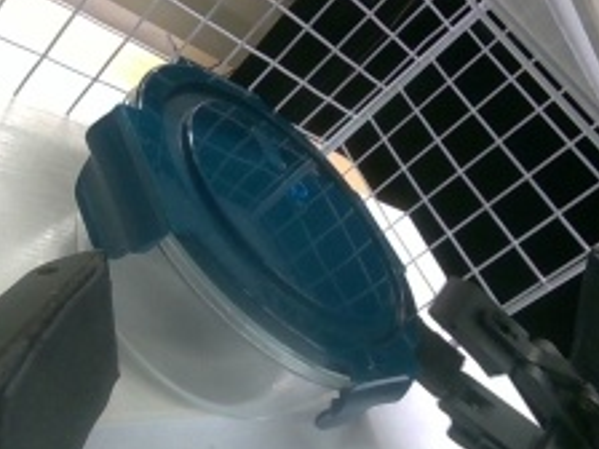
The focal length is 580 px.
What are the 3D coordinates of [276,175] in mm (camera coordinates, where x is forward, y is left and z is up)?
(253, 10, 21)

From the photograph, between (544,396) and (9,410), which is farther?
(544,396)

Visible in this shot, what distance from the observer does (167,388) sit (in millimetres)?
217

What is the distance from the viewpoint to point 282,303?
0.593 feet

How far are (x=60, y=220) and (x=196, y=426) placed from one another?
0.098 m

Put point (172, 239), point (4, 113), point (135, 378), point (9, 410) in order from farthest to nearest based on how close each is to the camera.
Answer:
1. point (4, 113)
2. point (135, 378)
3. point (172, 239)
4. point (9, 410)

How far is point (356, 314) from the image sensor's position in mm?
224

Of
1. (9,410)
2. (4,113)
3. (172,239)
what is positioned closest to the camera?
(9,410)

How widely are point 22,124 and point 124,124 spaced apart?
93 mm

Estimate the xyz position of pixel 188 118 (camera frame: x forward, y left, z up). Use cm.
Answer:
(21.1, 4.1, 3.8)

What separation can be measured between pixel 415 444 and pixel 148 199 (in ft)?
0.845

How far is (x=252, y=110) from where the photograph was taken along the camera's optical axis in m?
0.259

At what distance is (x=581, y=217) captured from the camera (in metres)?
1.081

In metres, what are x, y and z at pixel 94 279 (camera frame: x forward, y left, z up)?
(0.089, 0.032, -0.008)

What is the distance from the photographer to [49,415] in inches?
2.87

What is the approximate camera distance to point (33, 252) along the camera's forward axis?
0.681 feet

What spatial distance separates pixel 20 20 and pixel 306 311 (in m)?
0.218

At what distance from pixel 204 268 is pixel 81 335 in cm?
8.5

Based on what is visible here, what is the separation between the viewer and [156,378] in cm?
21.5

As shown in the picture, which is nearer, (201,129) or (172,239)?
(172,239)

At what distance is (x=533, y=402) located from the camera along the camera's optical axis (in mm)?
224

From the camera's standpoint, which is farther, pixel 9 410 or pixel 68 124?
pixel 68 124
